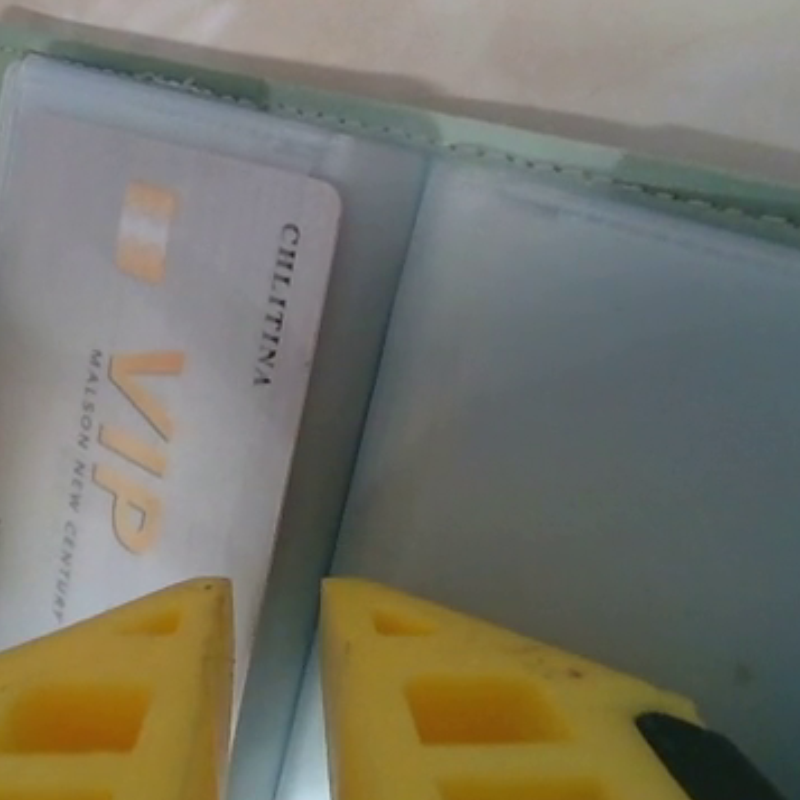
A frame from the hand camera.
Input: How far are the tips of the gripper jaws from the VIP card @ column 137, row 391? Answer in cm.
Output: approx. 3.2 cm
